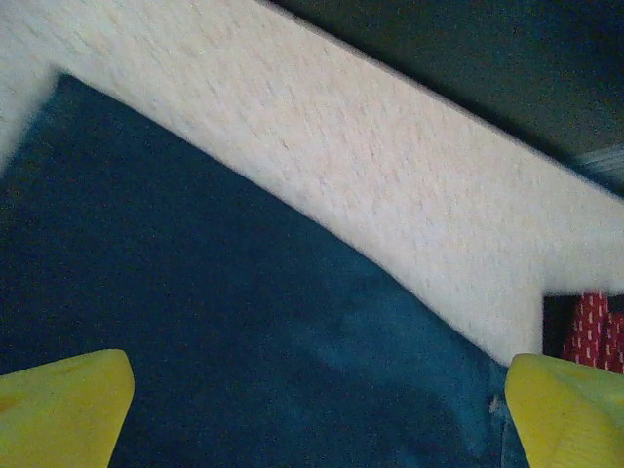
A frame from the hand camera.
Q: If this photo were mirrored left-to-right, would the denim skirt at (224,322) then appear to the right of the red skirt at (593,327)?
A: yes
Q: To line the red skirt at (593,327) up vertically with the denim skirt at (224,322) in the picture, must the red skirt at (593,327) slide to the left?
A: yes
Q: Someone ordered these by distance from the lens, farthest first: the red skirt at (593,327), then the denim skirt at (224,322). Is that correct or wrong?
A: correct
